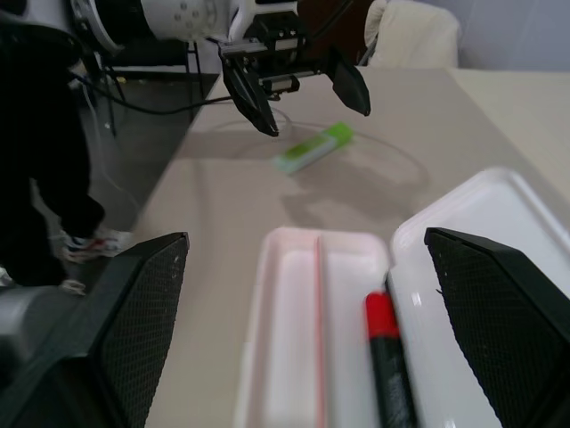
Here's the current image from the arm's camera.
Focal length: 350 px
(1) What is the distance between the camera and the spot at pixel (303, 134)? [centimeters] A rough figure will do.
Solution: 43 cm
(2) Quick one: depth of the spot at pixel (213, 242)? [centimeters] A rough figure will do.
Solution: 28 cm
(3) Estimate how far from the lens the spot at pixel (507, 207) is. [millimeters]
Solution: 196 mm
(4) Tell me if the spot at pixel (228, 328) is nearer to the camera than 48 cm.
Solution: yes
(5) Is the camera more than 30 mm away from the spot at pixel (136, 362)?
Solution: yes
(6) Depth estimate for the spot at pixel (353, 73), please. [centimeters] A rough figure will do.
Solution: 28 cm
